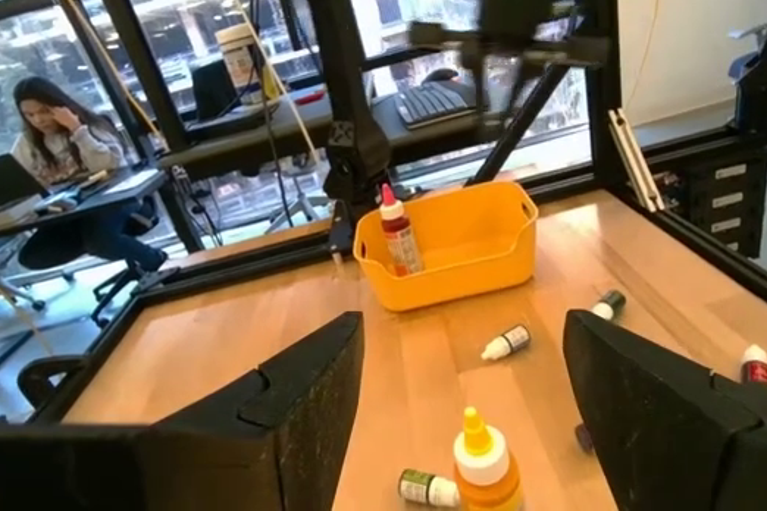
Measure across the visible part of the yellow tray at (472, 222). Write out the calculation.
Actual span ≈ 18.8 cm
Opposite edges: (360, 266), (536, 225)
Span in pixels = √((536 - 360)² + (266 - 225)²) = 181 px
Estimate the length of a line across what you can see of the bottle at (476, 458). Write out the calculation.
Actual span ≈ 3.0 cm
Opposite edges: (456, 460), (513, 457)
Span in pixels = √((513 - 456)² + (460 - 457)²) = 57 px
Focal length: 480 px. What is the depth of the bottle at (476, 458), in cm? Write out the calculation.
Depth = focal length × actual span / span in pixels = 480 × 3.0 / 57 = 25.3 cm
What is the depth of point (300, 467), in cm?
6.8
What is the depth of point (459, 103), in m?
1.035
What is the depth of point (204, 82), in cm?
254.0
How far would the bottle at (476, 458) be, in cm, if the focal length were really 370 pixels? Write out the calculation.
Depth = focal length × actual span / span in pixels = 370 × 3.0 / 57 = 19.5 cm
